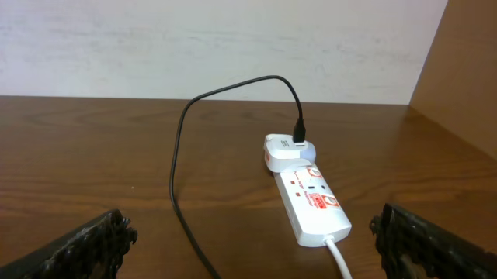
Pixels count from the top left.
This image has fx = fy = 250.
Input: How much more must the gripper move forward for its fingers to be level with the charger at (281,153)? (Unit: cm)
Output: 23.6 cm
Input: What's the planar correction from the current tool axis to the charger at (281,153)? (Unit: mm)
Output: Right by 47 mm and down by 93 mm
